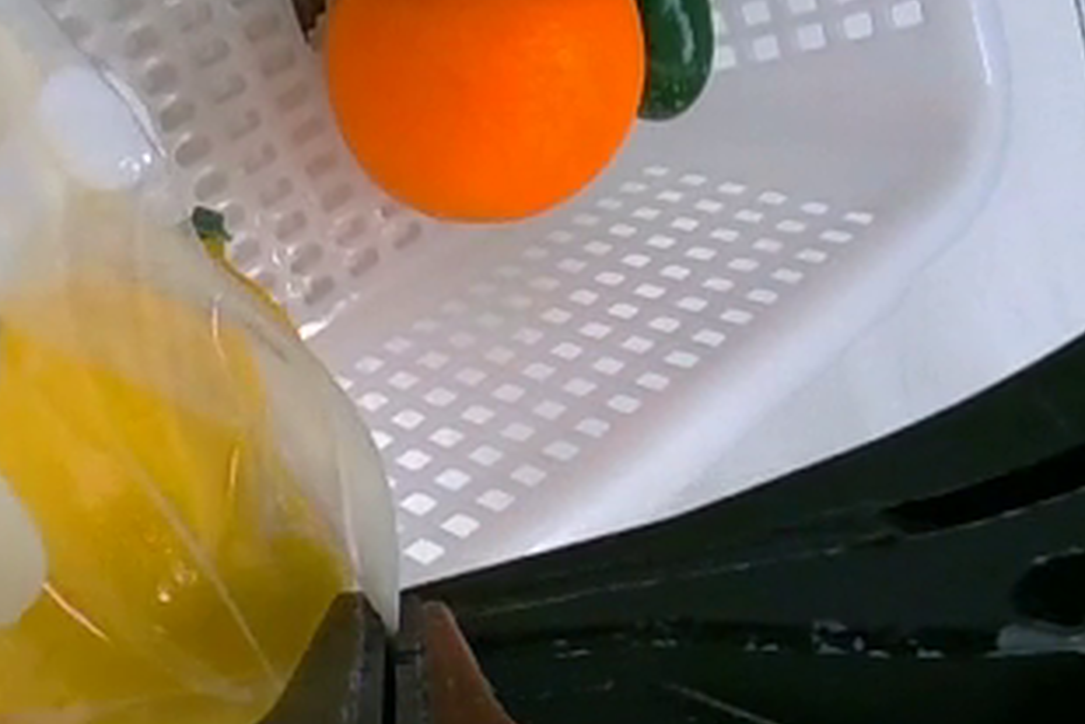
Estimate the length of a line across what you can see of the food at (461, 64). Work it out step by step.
Actual span ≈ 7.3 cm
Edge pixels: (328, 74), (643, 52)
Span in the image = √((643 - 328)² + (74 - 52)²) = 316 px
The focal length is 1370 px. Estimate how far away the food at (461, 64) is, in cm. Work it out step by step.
Depth = focal length · actual span / span in the image = 1370 · 7.3 / 316 = 31.6 cm
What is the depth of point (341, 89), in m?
0.320
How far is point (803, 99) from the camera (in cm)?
38.1
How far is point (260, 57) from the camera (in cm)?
34.4
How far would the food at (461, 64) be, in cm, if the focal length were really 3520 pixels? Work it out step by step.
Depth = focal length · actual span / span in the image = 3520 · 7.3 / 316 = 81.3 cm
